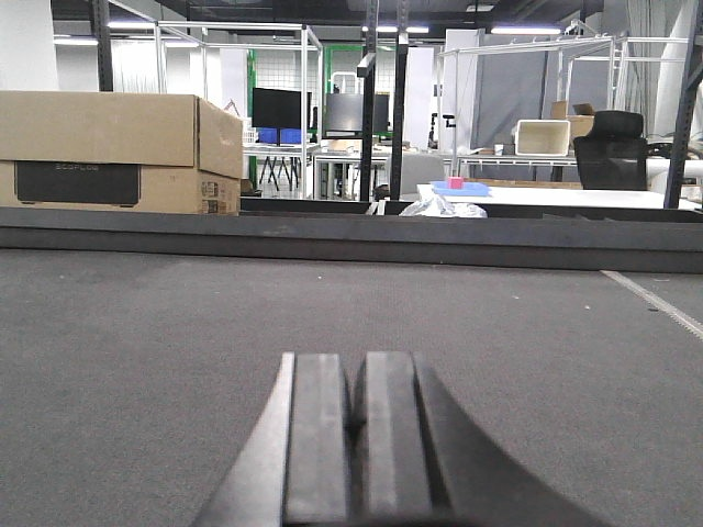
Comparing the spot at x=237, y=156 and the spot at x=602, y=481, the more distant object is the spot at x=237, y=156.
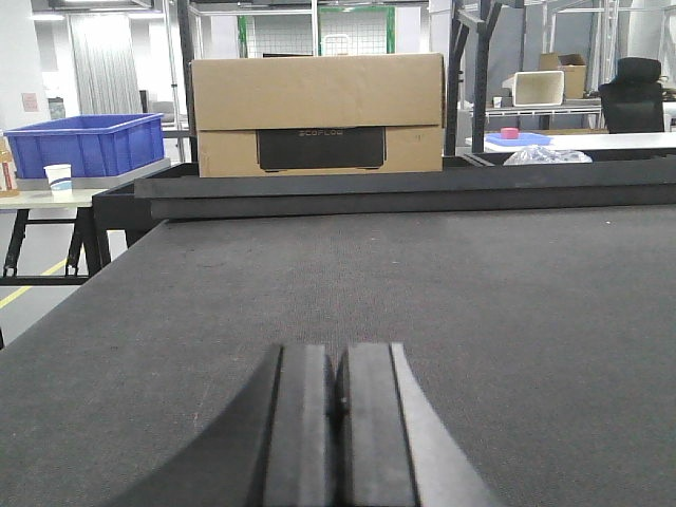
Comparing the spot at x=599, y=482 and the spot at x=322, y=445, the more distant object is the spot at x=599, y=482.
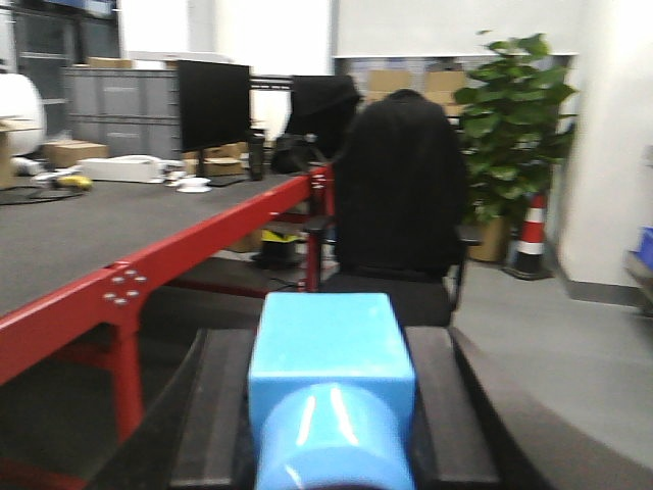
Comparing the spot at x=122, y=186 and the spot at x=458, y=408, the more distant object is the spot at x=122, y=186.
